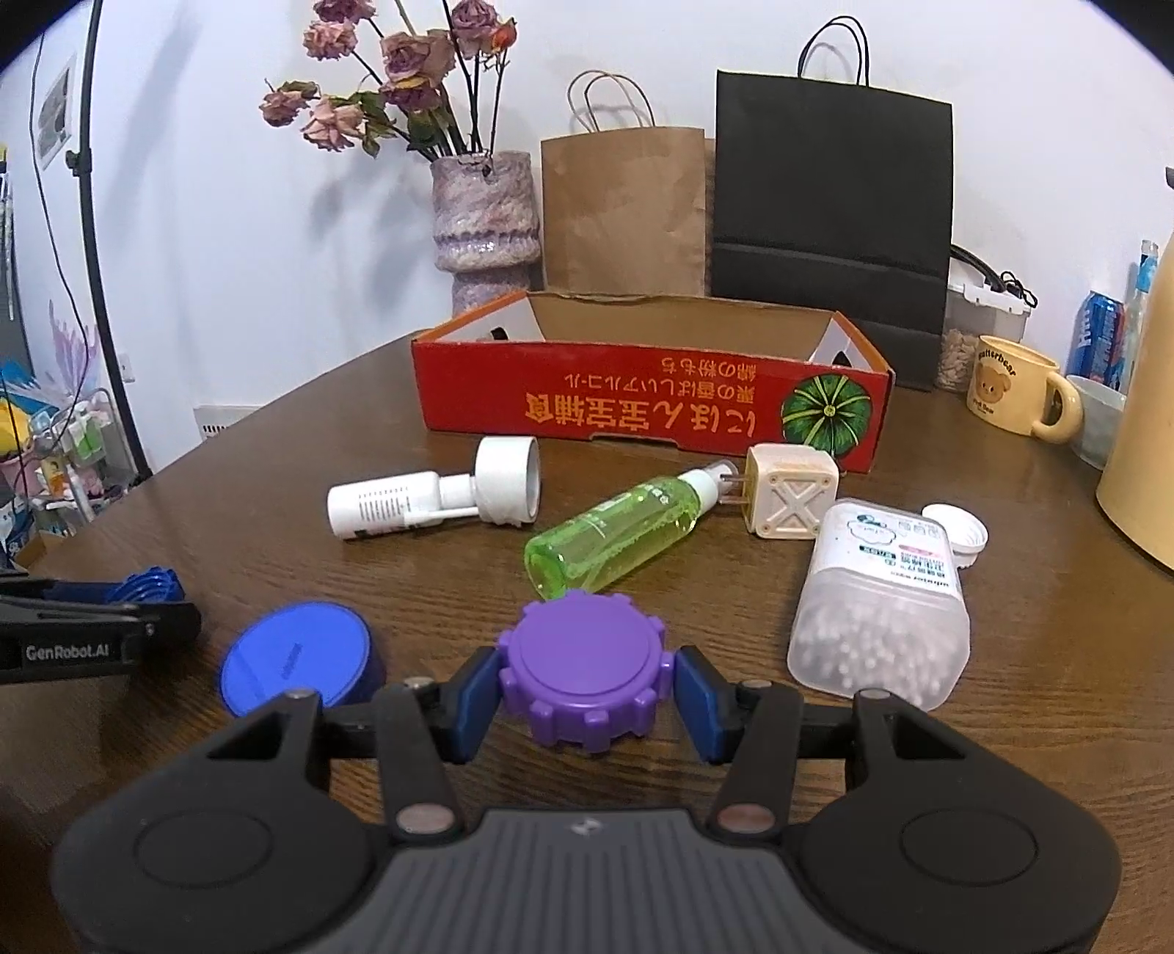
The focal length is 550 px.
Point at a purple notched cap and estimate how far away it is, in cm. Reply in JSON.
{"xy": [585, 672], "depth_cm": 13.8}
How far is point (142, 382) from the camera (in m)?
1.104
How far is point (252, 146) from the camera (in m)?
0.673
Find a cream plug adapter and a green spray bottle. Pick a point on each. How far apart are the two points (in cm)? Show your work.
Cream plug adapter: at (789, 494), depth ≈ 25.7 cm
Green spray bottle: at (617, 533), depth ≈ 23.0 cm
Offset in the image plane ≈ 8.9 cm
Depth offset = 25.7 − 23.0 = 2.7 cm
Straight-line distance = √(offset in the image plane² + depth offset²) = √(8.9² + 2.7²) = 9.3 cm
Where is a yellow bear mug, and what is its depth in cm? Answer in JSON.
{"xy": [1017, 386], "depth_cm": 38.9}
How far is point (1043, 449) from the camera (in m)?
0.383
